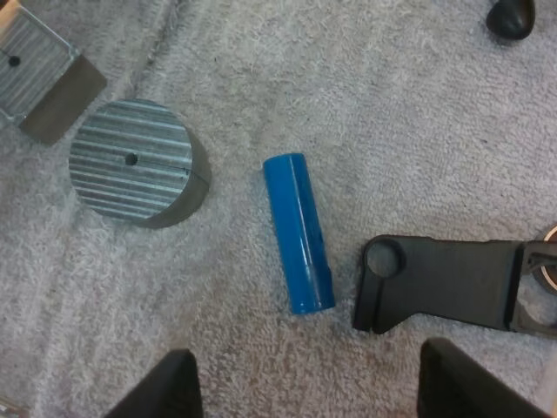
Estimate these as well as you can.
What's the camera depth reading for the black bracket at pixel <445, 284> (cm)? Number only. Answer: 20.6
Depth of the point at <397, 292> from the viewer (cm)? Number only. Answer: 20.7
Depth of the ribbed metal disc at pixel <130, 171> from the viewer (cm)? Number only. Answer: 20.5
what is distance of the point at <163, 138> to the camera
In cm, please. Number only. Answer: 20.6
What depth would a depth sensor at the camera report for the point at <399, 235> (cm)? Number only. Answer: 21.2
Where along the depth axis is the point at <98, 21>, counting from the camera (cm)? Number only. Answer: 24.4
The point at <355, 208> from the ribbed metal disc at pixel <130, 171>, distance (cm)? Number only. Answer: 9.3
